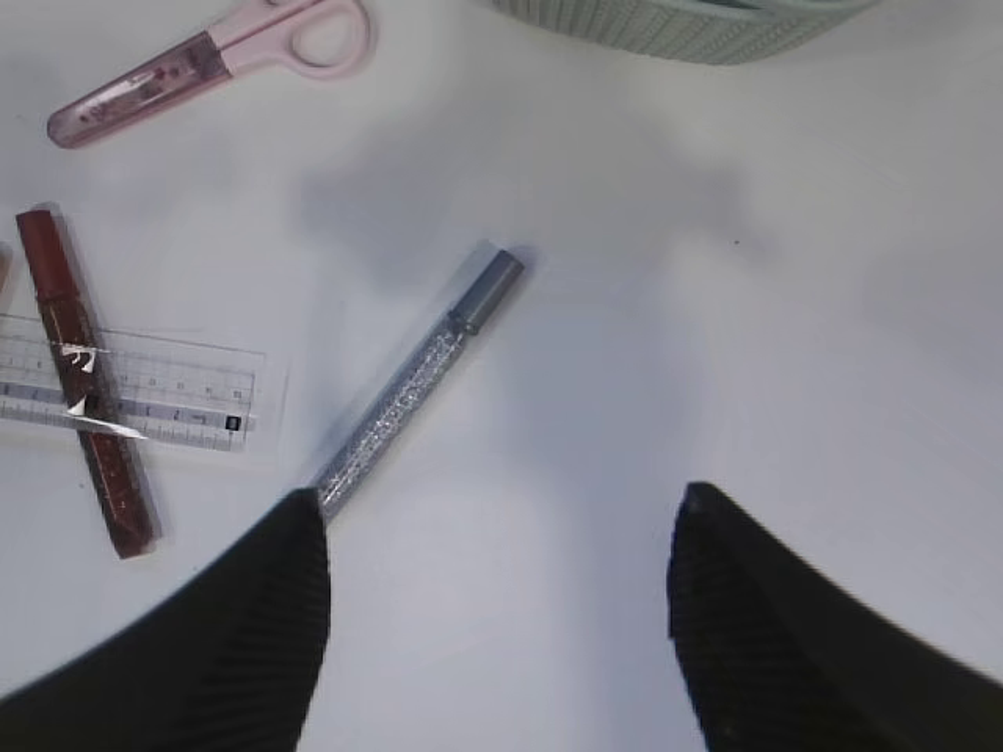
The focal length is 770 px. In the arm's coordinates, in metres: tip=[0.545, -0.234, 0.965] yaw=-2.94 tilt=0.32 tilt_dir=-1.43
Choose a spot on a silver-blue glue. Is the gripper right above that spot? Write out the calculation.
Silver-blue glue: pixel (416, 378)
Where the gripper would land: (479, 367)
Error right in the image ~ -0.024 m
Error up in the image ~ -0.002 m
Image right, in the arm's axes = (cos(yaw), sin(yaw)) = (cos(-2.94), sin(-2.94)) = (-0.980, -0.200)
Image up, in the arm's axes = (-sin(yaw), cos(yaw)) = (0.200, -0.980)
Move = error right * image right + error up * image up = -0.024 * (-0.980, -0.200) + (-0.002) * (0.200, -0.980) = (0.023, 0.007) m
New position = tip + move = (0.545, -0.234) + (0.023, 0.007) = (0.568, -0.227) m
Distance to move = sqrt(0.023**2 + 0.007**2) = 0.024 m
Lined up (within 0.02 m)? 0.024 >= 0.02, so no
